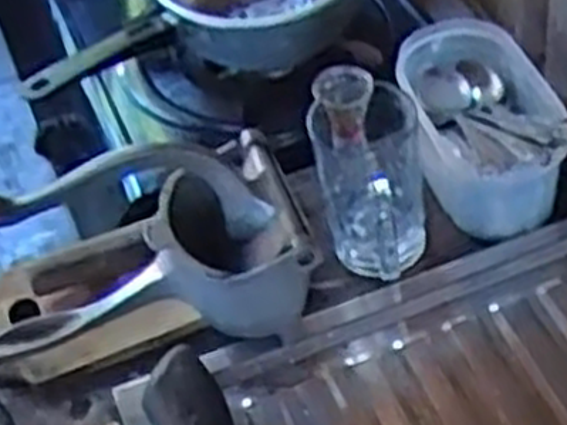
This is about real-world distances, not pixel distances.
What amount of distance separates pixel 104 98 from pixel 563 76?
1.489ft

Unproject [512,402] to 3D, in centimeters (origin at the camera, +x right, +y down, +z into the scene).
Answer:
(15.2, 12.6, 67.8)

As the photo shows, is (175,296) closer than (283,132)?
Yes

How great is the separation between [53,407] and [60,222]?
0.999ft

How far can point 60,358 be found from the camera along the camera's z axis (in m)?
0.716

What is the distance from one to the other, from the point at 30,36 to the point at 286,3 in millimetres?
321

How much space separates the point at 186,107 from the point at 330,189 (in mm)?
252

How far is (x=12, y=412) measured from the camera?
0.707 metres

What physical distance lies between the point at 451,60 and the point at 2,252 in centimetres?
46.2

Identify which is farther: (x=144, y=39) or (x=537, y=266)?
(x=144, y=39)

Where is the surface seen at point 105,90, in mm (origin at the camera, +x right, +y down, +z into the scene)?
(-166, -114, 999)

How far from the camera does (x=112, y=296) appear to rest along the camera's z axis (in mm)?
708

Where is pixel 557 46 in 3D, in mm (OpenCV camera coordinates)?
(189, -114, 719)

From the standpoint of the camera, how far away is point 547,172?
73.2cm

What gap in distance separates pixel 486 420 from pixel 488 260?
0.127 meters

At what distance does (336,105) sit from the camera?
0.741 meters

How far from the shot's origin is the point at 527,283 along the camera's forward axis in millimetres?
732

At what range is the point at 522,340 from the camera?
71.5 cm

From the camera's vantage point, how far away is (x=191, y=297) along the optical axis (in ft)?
2.289

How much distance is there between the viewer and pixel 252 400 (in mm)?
695

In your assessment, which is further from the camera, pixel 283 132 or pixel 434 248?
pixel 283 132
